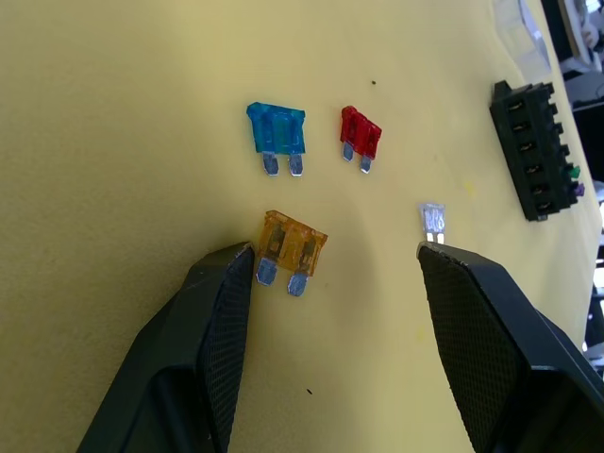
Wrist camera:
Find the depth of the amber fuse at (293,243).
10.4 cm.

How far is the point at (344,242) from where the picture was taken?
12.2 cm.

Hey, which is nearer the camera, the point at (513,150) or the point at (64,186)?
The point at (64,186).

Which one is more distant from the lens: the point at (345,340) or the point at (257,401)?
The point at (345,340).

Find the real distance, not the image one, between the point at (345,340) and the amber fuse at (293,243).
3.5 cm.

